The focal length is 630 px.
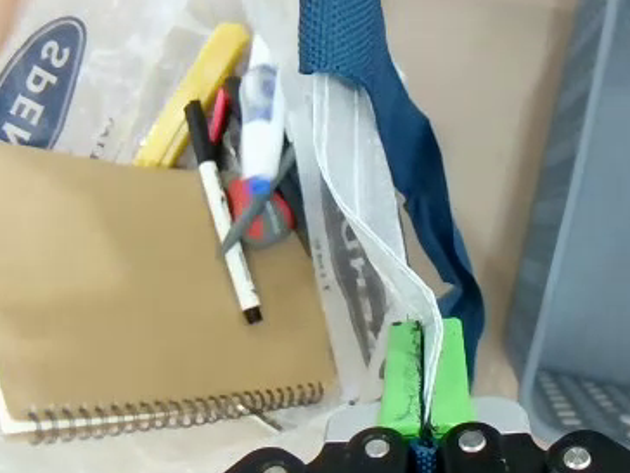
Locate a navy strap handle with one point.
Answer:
[376,80]

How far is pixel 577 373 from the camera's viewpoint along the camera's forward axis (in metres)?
0.39

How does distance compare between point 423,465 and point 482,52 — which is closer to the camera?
point 423,465

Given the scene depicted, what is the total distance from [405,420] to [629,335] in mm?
334

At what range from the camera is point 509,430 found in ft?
0.36

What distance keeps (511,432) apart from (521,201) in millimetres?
302

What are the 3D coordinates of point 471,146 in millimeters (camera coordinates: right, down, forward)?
(100, -58, 395)

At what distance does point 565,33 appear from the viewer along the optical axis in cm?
38.7

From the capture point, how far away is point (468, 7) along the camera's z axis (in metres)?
0.40

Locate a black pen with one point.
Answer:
[222, 224]

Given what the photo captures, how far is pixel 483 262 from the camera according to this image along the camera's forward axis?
39.0 cm

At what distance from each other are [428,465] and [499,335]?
0.978 ft

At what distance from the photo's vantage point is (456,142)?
15.56 inches

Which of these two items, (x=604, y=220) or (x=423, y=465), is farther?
(x=604, y=220)

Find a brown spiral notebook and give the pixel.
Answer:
(141,288)

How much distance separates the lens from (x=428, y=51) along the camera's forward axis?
0.40m

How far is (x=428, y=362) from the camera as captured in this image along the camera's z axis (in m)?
0.12

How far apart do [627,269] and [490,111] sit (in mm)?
141

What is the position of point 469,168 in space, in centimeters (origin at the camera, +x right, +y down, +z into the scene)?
(9.9, -4.3, 39.4)
